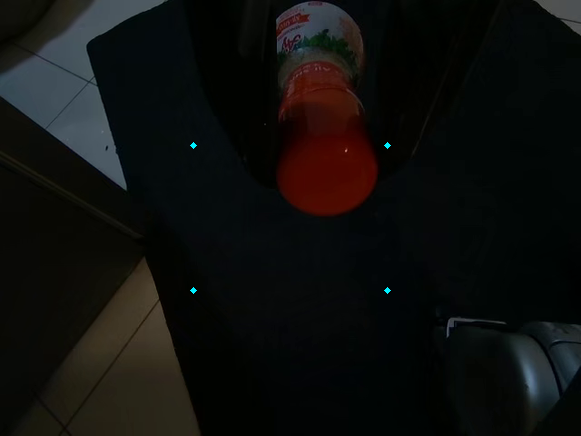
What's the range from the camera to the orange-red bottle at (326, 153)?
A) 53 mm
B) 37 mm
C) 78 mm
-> C) 78 mm
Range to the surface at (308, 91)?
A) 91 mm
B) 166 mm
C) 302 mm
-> A) 91 mm
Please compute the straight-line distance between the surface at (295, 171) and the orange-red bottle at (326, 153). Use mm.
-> 8 mm
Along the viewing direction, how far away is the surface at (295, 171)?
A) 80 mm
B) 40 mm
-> A) 80 mm
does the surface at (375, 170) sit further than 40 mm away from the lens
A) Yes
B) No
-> A) Yes
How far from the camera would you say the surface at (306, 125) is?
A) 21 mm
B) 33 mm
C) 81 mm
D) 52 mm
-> C) 81 mm
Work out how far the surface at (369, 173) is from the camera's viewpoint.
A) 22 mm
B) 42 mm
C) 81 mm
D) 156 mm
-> C) 81 mm
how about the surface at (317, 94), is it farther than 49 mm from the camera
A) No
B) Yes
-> B) Yes
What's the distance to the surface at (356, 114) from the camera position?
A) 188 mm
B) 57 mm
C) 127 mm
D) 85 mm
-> D) 85 mm
